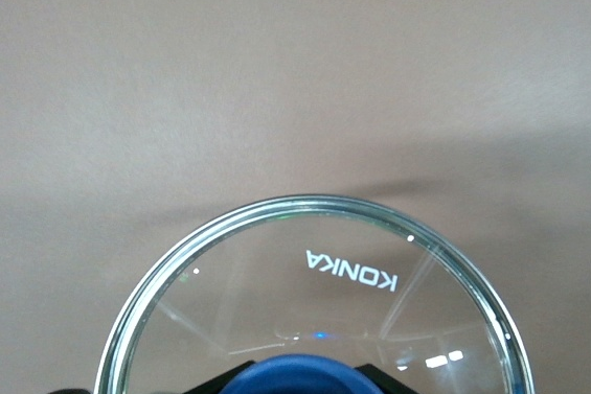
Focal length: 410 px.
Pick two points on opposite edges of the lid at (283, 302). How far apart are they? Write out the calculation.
Real span ~ 16.0 cm
Edge pixels: (128, 300), (504, 306)
Span in pixels = sqrt((504 - 128)**2 + (306 - 300)**2) = 376 px
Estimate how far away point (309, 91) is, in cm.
27.5
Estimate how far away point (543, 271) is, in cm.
30.1
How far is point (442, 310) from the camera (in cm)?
29.0
